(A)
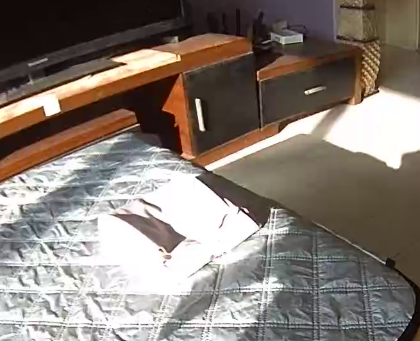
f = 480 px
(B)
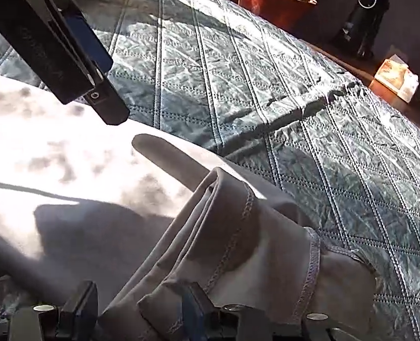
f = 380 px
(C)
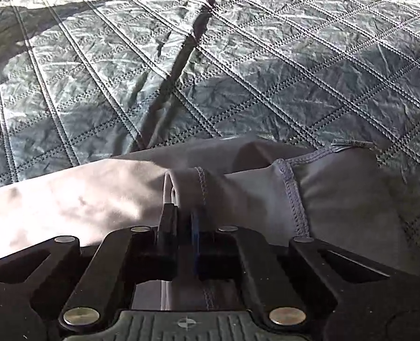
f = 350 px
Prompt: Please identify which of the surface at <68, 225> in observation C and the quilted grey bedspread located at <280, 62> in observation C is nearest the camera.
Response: the surface at <68, 225> in observation C

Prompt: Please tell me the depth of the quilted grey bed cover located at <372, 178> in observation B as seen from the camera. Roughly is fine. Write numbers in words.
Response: fourteen inches

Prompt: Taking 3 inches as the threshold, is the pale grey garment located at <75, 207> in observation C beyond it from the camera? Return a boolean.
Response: true

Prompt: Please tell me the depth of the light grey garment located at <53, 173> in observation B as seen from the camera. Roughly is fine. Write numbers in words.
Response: nine inches

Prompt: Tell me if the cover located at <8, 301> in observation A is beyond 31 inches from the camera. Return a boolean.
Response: false

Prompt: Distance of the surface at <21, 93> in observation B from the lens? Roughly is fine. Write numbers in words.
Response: eleven inches

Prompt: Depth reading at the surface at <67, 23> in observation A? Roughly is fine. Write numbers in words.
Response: fifty-three inches

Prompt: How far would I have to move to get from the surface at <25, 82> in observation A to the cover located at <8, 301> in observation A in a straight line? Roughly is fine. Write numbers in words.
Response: thirty-nine inches

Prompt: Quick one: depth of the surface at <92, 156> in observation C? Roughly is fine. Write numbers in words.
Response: ten inches

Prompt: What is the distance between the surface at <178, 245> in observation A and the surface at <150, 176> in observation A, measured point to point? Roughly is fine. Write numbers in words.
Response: nine inches

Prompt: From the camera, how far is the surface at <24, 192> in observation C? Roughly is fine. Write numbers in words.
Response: nine inches

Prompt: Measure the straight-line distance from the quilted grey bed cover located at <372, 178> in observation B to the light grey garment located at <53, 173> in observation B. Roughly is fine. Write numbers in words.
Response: eleven inches

